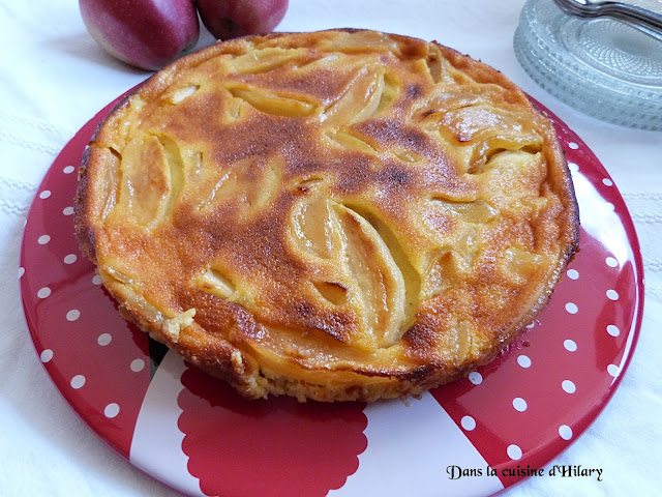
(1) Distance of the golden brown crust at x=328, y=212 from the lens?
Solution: Maybe 41.8 centimeters.
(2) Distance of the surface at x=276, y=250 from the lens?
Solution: Maybe 40.4 centimeters.
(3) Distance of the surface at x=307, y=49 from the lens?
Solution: Maybe 49.7 centimeters.
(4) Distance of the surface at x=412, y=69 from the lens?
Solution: Maybe 49.0 centimeters.
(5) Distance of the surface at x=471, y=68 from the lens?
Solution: Maybe 49.3 centimeters.
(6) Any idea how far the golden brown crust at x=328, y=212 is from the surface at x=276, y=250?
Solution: About 3.3 centimeters.
